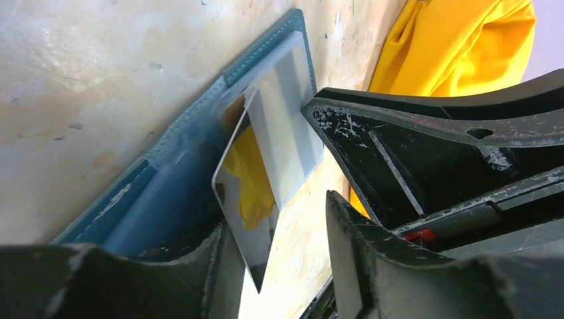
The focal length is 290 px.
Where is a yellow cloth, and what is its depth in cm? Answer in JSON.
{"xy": [457, 48], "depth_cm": 23.4}
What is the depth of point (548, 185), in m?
0.107
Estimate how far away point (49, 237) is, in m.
0.080
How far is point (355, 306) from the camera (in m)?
0.083
